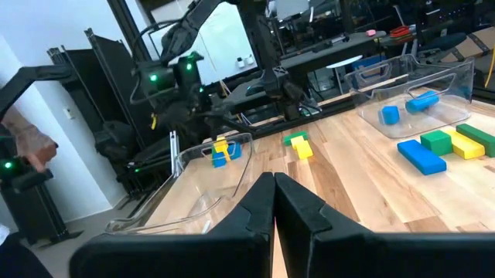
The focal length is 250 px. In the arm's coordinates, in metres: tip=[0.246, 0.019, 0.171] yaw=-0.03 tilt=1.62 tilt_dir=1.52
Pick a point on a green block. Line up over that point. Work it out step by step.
Green block: at (435, 140)
Where the gripper would land: below the image
Error right in the image ≈ 0.235 m
Error up in the image ≈ 0.267 m
Image right, in the arm's axes = (cos(yaw), sin(yaw)) = (cos(-0.03), sin(-0.03)) = (1.000, -0.030)
Image up, in the arm's axes = (-sin(yaw), cos(yaw)) = (0.030, 1.000)
Move = error right · image right + error up · image up = 0.235 · (1.000, -0.030) + 0.267 · (0.030, 1.000) = (0.243, 0.260) m
Goal = tip + move = (0.246, 0.019) + (0.243, 0.260) = (0.489, 0.279) m
Length of the move = √(0.243² + 0.260²) = 0.356 m
Lined up already (within 0.02 m)? 0.356 ≥ 0.02, so no
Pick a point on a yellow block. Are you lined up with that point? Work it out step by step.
Yellow block: at (468, 149)
Where the gripper would land: below the image
Error right in the image ≈ 0.261 m
Error up in the image ≈ 0.240 m
Image right, in the arm's axes = (cos(yaw), sin(yaw)) = (cos(-0.03), sin(-0.03)) = (1.000, -0.030)
Image up, in the arm's axes = (-sin(yaw), cos(yaw)) = (0.030, 1.000)
Move = error right · image right + error up · image up = 0.261 · (1.000, -0.030) + 0.240 · (0.030, 1.000) = (0.268, 0.232) m
Goal = tip + move = (0.246, 0.019) + (0.268, 0.232) = (0.514, 0.251) m
Length of the move = √(0.268² + 0.232²) = 0.354 m
Lined up (within 0.02 m)? 0.354 ≥ 0.02, so no
